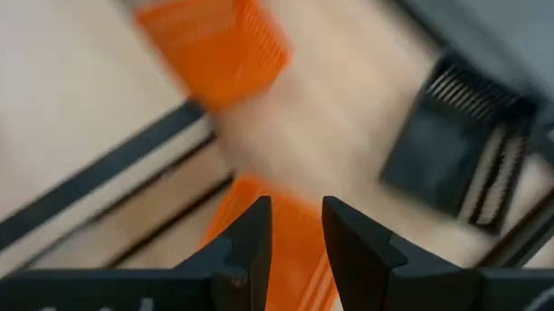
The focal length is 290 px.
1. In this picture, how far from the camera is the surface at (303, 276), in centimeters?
27.7 cm
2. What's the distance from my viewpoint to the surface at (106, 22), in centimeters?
18.0 cm
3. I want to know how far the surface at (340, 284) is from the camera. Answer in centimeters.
8.9 cm
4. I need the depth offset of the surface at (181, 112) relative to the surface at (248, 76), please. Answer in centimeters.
-13.2 cm
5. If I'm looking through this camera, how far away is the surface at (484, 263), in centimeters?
29.7 cm
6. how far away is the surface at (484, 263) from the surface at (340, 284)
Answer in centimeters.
29.0 cm
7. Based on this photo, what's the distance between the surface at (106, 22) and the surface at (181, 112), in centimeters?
7.8 cm
